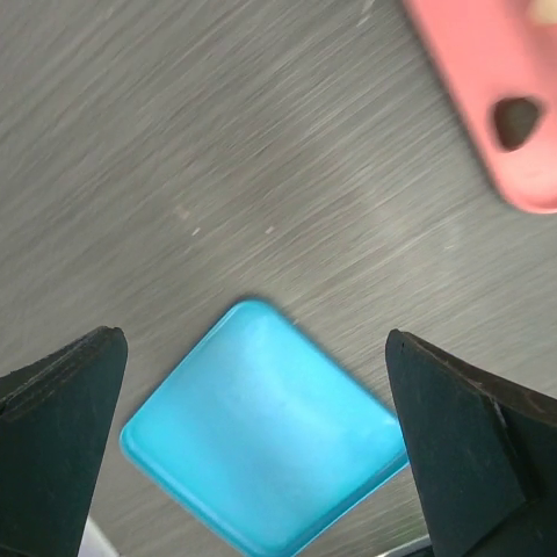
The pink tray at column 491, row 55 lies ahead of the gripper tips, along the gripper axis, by 21.0 centimetres.
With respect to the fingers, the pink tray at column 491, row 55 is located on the right.
